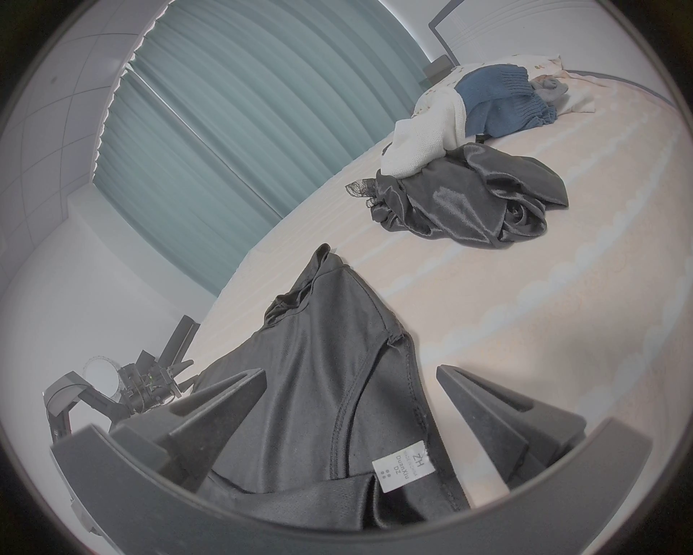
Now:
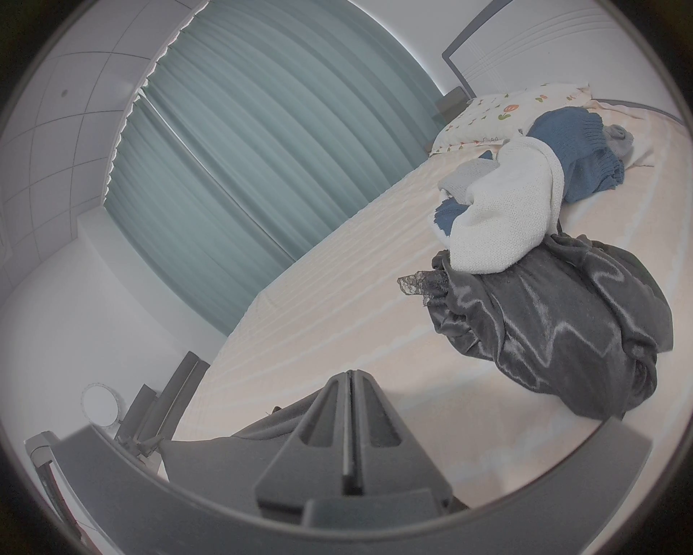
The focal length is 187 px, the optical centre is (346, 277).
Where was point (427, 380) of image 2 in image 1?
[364, 251]
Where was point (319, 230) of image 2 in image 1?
[305, 187]
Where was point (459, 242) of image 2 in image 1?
[386, 158]
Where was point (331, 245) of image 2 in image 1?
[315, 197]
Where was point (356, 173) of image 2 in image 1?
[342, 134]
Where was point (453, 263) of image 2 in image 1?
[382, 172]
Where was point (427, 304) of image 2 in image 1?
[369, 205]
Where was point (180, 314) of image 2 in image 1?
[174, 279]
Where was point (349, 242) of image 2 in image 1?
[330, 191]
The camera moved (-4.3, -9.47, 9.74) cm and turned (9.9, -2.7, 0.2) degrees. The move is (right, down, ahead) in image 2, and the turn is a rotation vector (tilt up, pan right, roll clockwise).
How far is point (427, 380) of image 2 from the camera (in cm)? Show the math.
Match in image 1: (364, 251)
Lens distortion: too large to triangulate
Depth ≈ 16.6 cm
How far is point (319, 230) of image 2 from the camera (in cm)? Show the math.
Match in image 1: (305, 187)
Lens distortion: small
Without the rotation = (305, 187) rotated by (-9.9, 2.7, -0.2) degrees = (316, 225)
Shift in y = 225 - 230 = -5 px, too small to triangulate
Depth ≈ 144.9 cm
